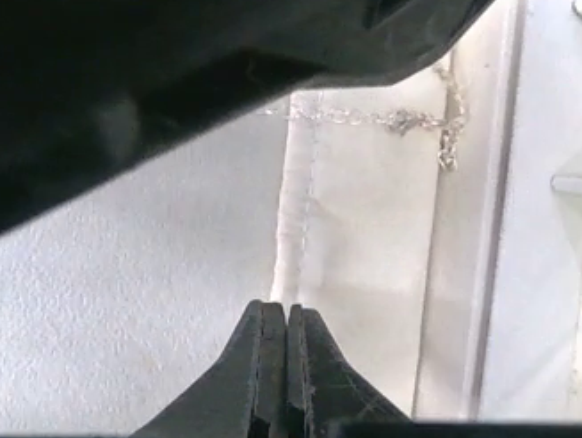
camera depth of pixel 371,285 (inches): 7
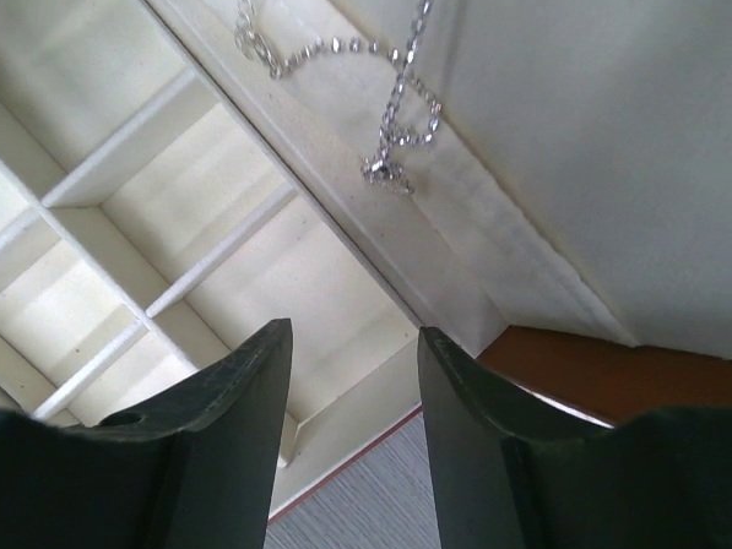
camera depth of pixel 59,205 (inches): 8
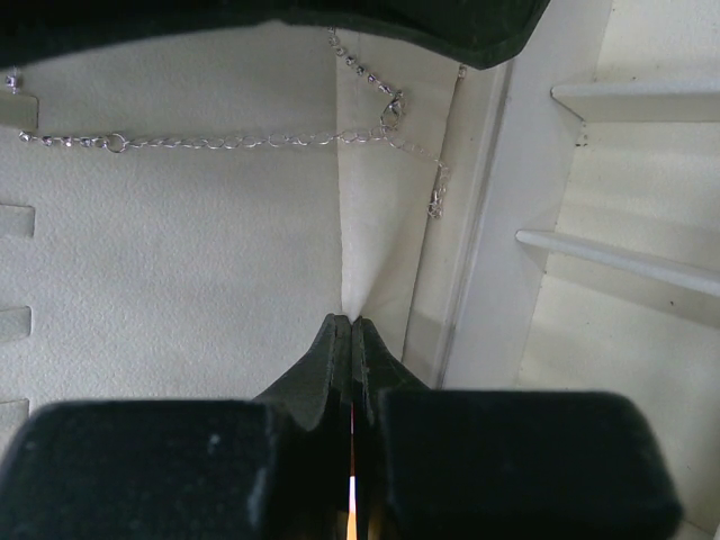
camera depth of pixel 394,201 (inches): 5
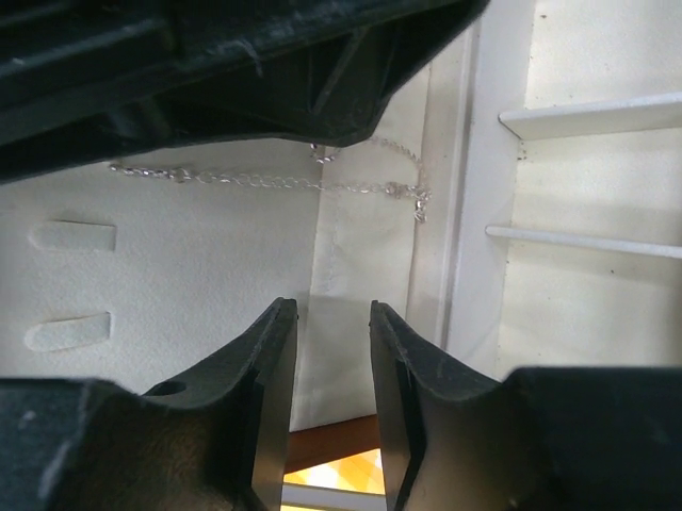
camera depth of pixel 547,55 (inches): 8
